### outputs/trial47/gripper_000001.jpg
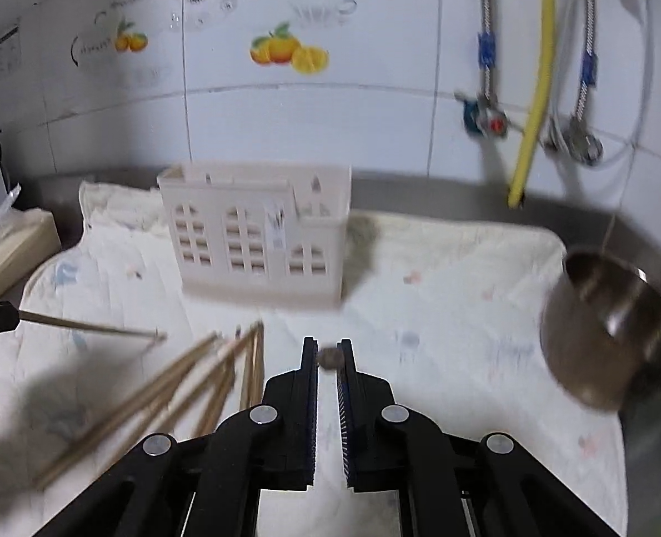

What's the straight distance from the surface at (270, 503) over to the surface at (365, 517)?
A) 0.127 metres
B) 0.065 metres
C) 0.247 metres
B
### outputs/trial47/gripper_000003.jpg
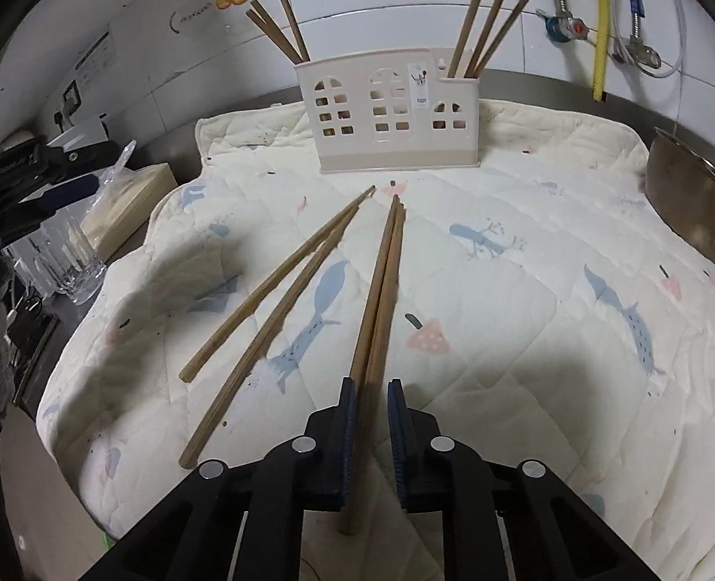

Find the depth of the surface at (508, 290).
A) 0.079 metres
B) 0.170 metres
B
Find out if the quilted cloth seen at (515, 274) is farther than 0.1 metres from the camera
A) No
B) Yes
B
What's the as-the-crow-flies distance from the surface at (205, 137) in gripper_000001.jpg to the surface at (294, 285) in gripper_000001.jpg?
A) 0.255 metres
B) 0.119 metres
A
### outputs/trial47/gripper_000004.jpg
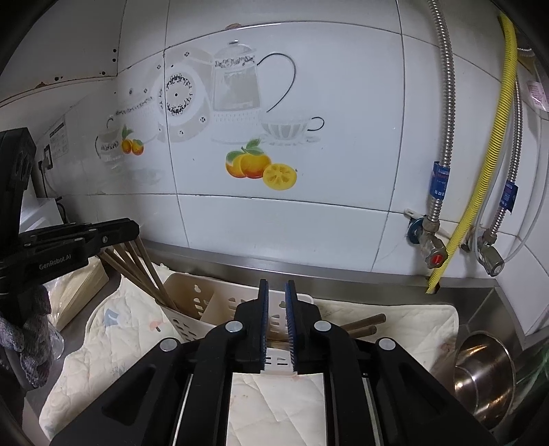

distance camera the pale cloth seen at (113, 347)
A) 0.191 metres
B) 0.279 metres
B
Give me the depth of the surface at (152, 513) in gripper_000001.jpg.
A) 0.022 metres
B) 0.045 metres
B
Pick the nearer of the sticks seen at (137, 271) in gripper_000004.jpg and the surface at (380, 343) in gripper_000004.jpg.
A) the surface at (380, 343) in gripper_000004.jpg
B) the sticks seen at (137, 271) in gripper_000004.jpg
A
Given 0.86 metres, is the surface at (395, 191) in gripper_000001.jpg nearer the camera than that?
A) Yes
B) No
A
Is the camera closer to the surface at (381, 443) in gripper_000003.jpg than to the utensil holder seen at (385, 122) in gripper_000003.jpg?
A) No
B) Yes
B
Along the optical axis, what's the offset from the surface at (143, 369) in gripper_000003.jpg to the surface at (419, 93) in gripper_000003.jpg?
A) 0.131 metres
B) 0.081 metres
B
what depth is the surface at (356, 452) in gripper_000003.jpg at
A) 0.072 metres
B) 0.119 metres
B
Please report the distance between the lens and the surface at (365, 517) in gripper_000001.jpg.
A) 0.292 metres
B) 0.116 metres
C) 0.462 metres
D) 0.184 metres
D
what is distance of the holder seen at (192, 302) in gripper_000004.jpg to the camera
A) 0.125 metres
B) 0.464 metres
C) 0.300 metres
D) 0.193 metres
C
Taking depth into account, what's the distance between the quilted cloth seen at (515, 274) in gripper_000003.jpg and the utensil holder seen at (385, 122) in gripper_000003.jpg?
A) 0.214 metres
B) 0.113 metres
A
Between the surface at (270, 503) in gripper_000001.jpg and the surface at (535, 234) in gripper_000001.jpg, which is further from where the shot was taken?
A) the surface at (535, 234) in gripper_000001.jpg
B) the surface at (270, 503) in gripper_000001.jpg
A
